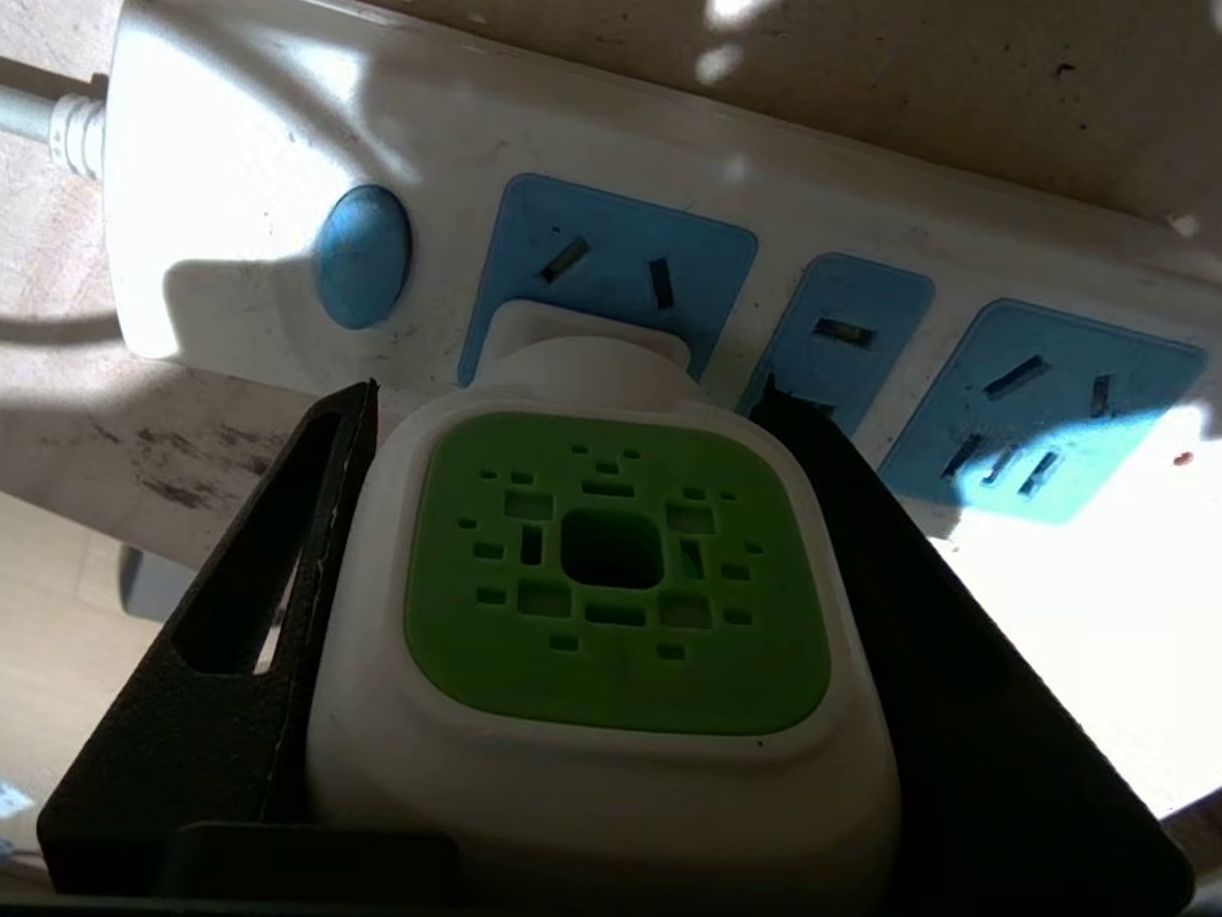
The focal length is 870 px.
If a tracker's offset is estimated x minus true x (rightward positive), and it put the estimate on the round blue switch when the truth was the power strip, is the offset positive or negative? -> negative
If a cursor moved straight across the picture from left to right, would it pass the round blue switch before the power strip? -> yes
